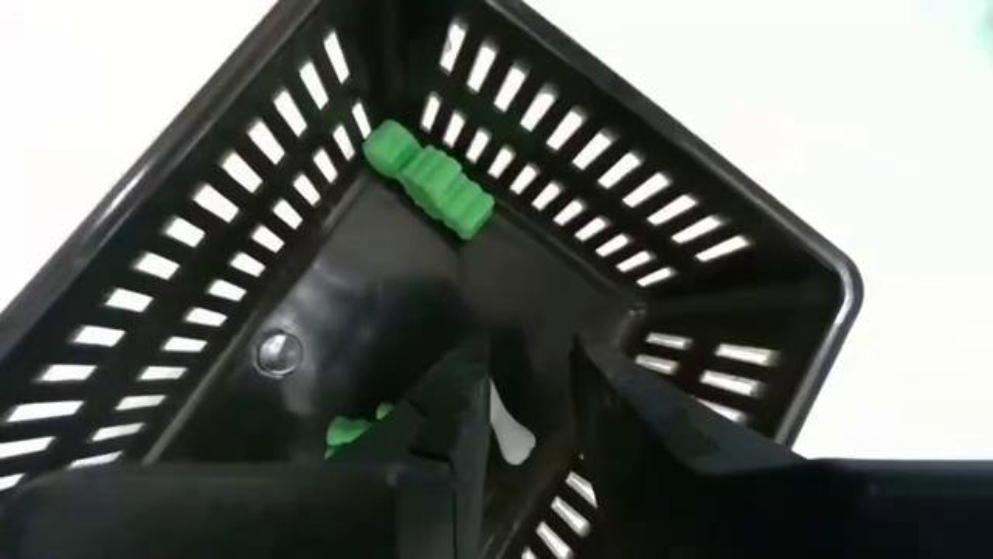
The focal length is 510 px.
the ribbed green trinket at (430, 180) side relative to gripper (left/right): Left
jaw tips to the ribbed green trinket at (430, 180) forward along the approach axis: 1.0 inches
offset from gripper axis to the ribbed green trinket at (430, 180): Left by 1.0 inches, up by 1.3 inches
